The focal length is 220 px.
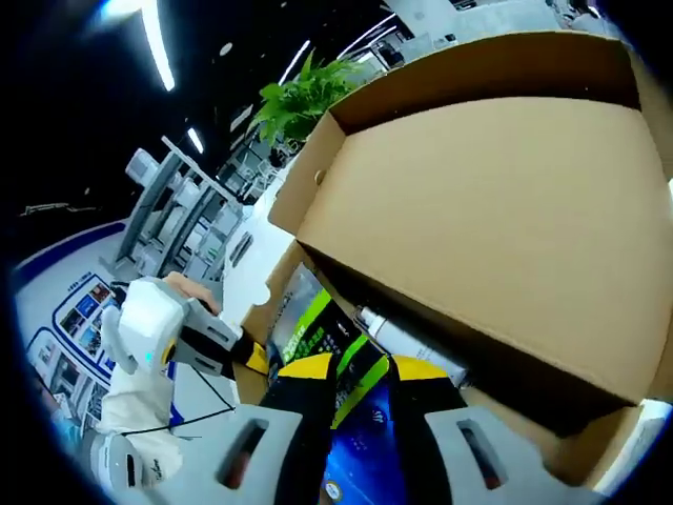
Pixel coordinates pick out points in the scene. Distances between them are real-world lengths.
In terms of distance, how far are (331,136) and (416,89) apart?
0.118 meters

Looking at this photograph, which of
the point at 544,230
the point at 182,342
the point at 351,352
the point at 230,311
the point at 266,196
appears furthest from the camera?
the point at 266,196

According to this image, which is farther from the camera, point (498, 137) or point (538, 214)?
point (498, 137)

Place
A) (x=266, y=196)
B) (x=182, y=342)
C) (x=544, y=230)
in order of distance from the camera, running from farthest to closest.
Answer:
(x=266, y=196) → (x=182, y=342) → (x=544, y=230)

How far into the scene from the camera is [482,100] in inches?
4.26

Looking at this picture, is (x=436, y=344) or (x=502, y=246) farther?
(x=436, y=344)

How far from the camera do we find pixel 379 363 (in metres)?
0.109

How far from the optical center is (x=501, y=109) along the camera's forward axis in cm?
8.9

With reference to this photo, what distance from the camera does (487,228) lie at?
0.078 metres

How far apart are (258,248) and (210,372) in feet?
1.025

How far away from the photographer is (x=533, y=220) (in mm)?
64

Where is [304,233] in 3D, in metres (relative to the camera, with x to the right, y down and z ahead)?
(-0.049, -0.023, 0.213)

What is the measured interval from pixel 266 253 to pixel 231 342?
9.81 inches

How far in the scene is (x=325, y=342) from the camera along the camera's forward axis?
0.140 metres

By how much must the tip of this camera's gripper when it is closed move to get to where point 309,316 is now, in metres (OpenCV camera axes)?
(-0.045, -0.010, 0.035)

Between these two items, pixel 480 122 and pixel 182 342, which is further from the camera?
pixel 182 342

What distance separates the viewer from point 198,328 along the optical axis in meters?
0.172

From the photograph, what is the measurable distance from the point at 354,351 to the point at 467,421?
0.081 m

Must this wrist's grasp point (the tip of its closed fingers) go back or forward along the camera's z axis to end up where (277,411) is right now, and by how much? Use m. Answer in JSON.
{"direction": "back", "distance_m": 0.069}

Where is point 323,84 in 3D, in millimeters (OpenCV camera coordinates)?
(-78, -432, 430)

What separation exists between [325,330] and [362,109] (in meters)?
0.220

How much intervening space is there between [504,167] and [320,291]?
148 millimetres

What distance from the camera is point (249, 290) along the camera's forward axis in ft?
1.215

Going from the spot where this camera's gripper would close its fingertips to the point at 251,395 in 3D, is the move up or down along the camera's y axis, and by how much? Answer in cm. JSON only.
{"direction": "down", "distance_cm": 7.2}

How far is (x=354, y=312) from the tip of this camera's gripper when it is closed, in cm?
5.3

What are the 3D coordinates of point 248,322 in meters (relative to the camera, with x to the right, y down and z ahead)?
(-0.115, 0.072, 0.214)

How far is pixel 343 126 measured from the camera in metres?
0.237
